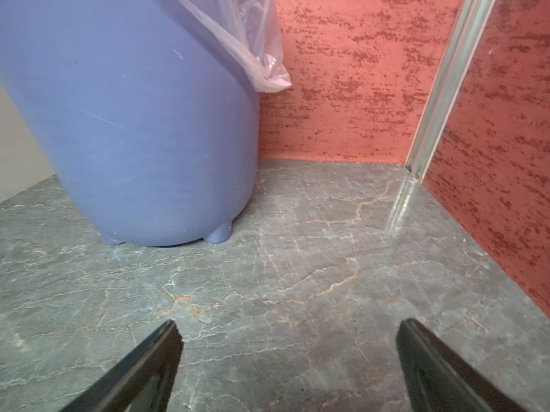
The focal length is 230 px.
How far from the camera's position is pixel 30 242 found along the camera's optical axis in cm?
28.3

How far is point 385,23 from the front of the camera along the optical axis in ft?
1.222

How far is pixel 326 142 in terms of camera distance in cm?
49.0

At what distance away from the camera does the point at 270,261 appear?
26.4cm

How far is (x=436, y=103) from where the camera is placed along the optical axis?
41.7 centimetres

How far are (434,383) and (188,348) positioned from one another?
0.586 feet

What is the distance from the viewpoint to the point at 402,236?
11.83 inches

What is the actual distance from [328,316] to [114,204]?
0.705 feet

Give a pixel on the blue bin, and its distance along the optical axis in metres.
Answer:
[140,142], 0.179 metres

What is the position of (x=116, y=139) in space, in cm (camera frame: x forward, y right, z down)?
(17.5, -11.6, -4.6)

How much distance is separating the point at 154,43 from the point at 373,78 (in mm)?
396

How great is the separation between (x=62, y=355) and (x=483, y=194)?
53.3cm

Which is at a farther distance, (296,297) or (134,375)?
(296,297)

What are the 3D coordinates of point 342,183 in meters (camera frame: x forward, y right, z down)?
(0.405, 0.120, -0.038)

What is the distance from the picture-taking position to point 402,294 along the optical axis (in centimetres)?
23.2

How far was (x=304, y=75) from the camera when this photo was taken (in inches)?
16.29

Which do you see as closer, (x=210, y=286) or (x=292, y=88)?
(x=210, y=286)
